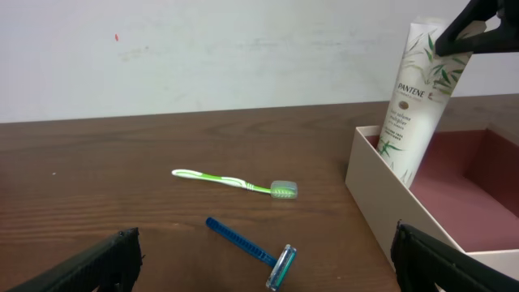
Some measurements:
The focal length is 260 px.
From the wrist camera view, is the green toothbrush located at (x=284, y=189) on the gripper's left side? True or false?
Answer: False.
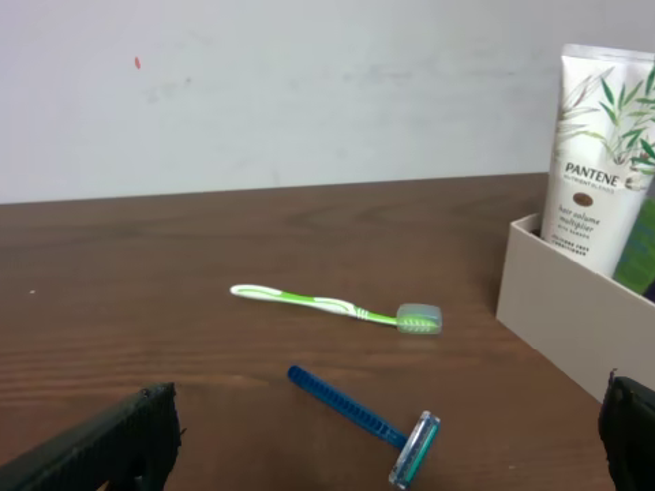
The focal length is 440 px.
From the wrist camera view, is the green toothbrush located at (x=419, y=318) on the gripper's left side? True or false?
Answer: False.
